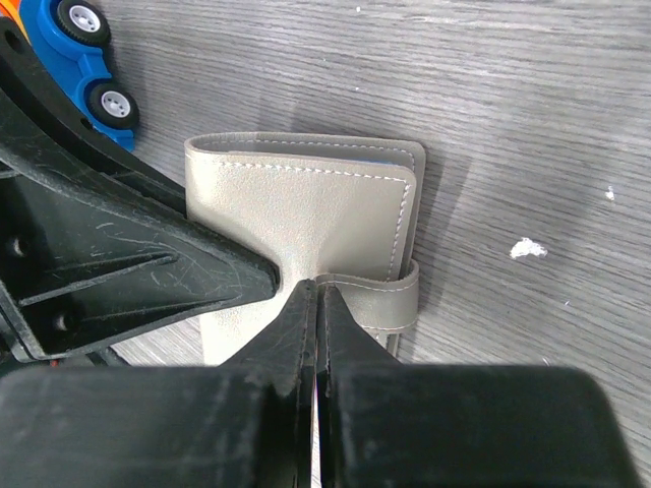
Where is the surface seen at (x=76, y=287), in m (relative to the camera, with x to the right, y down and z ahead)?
(-0.079, 0.014, 0.139)

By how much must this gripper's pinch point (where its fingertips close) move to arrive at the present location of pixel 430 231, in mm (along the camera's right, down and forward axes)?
(39, -22, 4)

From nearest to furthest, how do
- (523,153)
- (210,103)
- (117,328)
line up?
(523,153) → (117,328) → (210,103)

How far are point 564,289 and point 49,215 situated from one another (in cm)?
15.9

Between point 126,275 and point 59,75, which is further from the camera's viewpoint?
point 59,75

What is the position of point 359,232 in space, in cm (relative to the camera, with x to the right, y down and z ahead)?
(1.1, -0.4, 14.3)

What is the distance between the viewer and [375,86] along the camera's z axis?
6.03 inches

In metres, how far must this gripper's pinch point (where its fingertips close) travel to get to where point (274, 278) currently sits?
0.017

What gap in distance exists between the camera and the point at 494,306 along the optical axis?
146mm

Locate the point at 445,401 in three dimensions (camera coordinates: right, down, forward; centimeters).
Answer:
(0.9, 1.2, 3.3)

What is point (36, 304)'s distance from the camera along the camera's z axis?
0.138m

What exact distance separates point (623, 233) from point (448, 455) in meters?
0.116

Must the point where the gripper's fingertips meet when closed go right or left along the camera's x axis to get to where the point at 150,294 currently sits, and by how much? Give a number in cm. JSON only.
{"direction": "left", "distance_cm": 5.9}

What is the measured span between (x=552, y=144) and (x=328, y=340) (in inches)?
3.38

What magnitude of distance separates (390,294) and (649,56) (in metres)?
0.095

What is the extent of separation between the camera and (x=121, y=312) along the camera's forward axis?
15.5 cm

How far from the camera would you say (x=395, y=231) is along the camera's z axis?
5.56 inches

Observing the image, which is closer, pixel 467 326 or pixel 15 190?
pixel 15 190

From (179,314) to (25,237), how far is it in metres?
0.053

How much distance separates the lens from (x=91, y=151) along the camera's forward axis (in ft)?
0.477

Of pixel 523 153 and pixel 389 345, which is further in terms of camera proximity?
pixel 389 345

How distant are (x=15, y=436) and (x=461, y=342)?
14.5 centimetres

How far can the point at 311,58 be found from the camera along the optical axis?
0.545 ft

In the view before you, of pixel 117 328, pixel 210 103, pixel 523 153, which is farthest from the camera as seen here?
pixel 210 103

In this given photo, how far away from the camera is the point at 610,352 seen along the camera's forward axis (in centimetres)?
12.8

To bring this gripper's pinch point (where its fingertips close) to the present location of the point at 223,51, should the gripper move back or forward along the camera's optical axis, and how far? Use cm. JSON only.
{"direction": "forward", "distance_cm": 4.4}

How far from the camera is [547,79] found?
121mm
